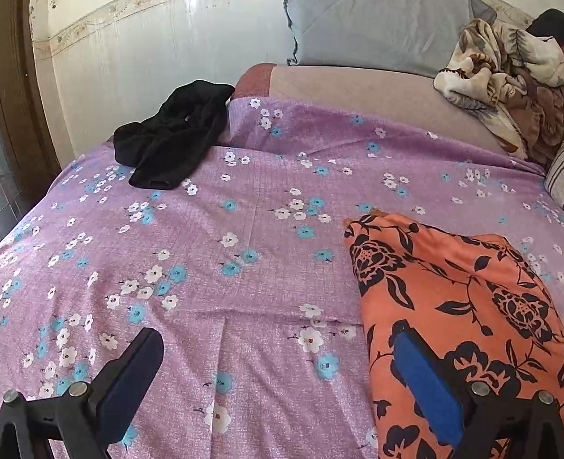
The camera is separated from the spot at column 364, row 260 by 24.2 centimeters.
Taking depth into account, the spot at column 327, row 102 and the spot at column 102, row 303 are 53.4 centimeters apart.
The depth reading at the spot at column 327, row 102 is 53.0 centimeters.
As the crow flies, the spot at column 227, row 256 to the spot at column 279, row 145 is 33.7 centimeters.
